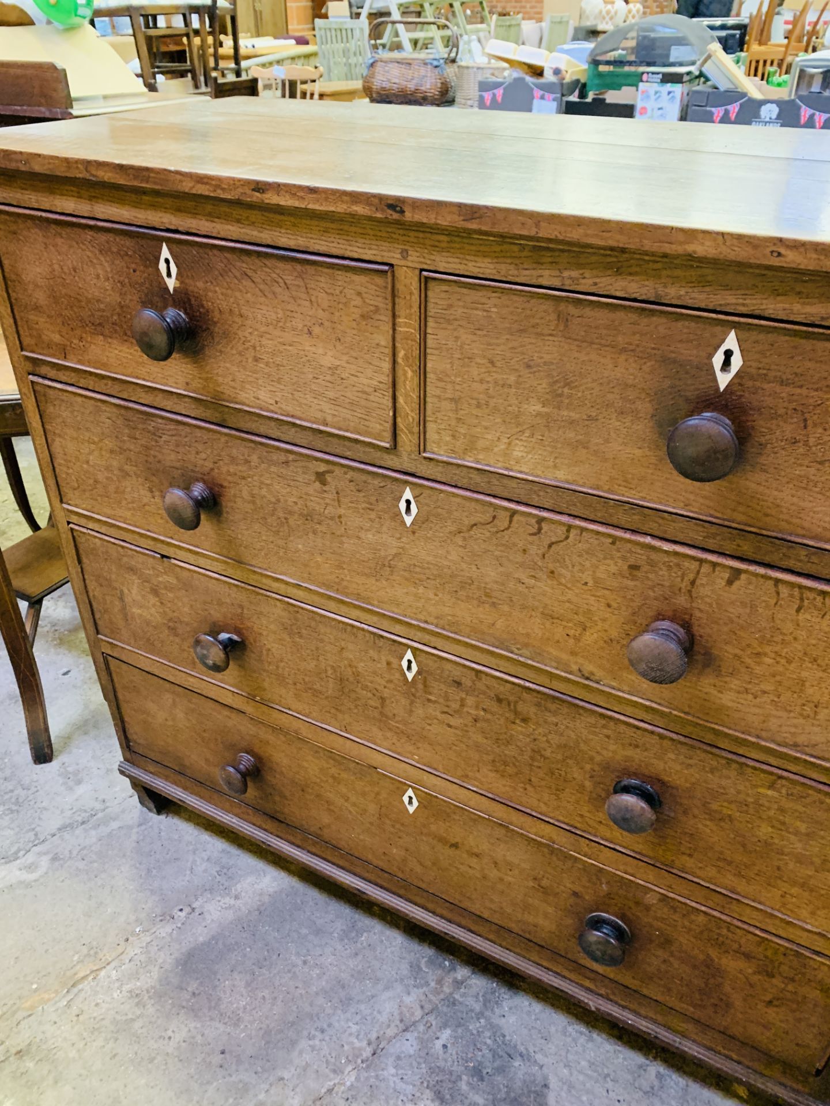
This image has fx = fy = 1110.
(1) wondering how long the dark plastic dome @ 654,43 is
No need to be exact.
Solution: 0.5m.
